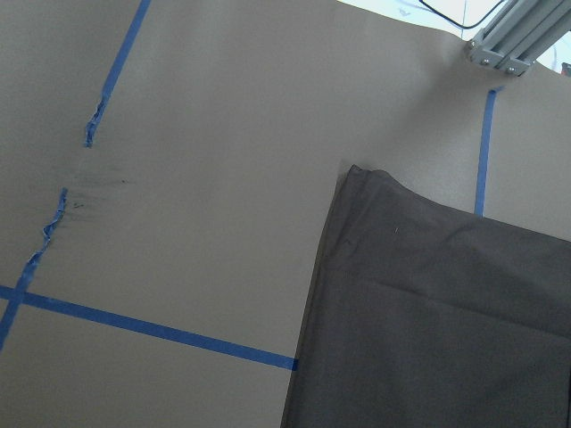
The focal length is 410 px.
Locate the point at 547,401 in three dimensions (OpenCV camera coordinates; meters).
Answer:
(0.247, 0.175, 0.389)

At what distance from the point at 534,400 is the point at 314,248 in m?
0.25

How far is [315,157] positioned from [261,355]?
19.9cm

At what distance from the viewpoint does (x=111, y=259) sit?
0.37 meters

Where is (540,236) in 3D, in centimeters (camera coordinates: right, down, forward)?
(26.8, 2.1, 43.7)

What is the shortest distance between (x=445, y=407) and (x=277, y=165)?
27.4 cm

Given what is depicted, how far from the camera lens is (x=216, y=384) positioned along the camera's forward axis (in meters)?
0.35

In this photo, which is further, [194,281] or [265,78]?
[265,78]

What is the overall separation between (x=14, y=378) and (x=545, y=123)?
589 millimetres

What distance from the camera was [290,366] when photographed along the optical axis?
36.3cm

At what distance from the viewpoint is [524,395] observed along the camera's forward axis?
38.7 centimetres

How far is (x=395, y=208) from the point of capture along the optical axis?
0.42 m

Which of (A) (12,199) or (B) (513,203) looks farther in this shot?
(B) (513,203)

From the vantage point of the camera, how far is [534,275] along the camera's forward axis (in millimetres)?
423

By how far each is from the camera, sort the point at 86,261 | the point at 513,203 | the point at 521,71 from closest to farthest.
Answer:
the point at 86,261
the point at 513,203
the point at 521,71

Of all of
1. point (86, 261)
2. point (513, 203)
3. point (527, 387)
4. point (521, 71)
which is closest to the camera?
point (86, 261)

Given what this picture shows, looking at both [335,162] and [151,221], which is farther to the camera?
[335,162]

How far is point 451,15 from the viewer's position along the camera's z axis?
64.4 centimetres

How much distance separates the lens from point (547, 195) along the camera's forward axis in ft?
1.49

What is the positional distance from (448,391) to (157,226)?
1.003 feet

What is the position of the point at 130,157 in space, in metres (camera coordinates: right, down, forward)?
(-0.148, -0.056, 0.395)

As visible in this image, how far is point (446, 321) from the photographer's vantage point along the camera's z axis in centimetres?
39.5

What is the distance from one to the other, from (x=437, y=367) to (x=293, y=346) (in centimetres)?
13.6
